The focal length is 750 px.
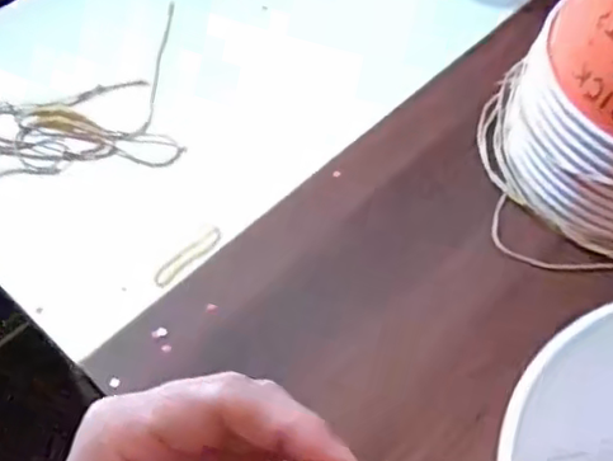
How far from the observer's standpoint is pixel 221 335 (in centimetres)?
43.0

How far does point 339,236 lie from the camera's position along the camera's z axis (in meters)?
0.476

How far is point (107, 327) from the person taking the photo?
16.83 inches

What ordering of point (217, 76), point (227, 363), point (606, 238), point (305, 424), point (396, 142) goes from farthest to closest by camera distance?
point (217, 76) → point (396, 142) → point (606, 238) → point (227, 363) → point (305, 424)

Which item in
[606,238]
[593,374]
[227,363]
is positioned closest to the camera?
[593,374]

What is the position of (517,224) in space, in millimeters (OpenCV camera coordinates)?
(132, -3, 491)

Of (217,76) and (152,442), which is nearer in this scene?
(152,442)

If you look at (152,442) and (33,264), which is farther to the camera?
(33,264)

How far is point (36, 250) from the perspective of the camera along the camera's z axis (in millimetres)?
451

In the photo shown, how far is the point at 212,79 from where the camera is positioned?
1.903ft

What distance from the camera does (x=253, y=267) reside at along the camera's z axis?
46.0 cm

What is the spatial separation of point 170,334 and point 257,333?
5.1 cm

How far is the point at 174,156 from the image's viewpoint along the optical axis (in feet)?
1.662

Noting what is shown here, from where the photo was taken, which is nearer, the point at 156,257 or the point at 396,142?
the point at 156,257

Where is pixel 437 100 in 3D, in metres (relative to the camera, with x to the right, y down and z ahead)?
(0.091, -0.091, 0.554)

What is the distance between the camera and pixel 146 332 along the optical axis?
1.400ft

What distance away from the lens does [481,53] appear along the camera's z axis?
22.59 inches

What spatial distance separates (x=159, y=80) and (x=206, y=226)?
0.137 m

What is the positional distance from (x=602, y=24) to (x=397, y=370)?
21.3 cm

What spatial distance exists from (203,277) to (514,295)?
7.35 inches

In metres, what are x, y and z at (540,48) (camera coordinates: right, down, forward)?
(0.143, -0.111, 0.491)

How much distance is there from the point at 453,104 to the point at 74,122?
268 mm

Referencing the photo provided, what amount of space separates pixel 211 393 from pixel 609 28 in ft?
1.035
